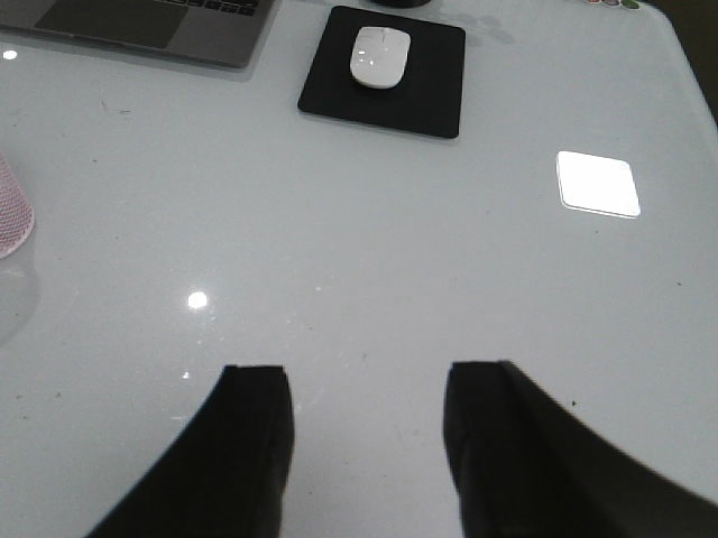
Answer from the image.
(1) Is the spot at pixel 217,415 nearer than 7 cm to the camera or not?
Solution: no
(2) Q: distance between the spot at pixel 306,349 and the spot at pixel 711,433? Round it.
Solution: 29 cm
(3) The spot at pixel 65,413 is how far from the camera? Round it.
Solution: 35 cm
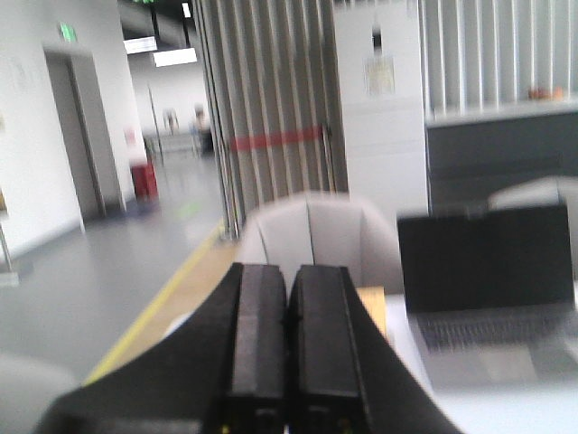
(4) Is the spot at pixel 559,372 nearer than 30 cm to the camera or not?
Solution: no
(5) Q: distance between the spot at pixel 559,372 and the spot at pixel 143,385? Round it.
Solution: 75 cm
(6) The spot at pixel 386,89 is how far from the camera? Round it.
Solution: 324 cm
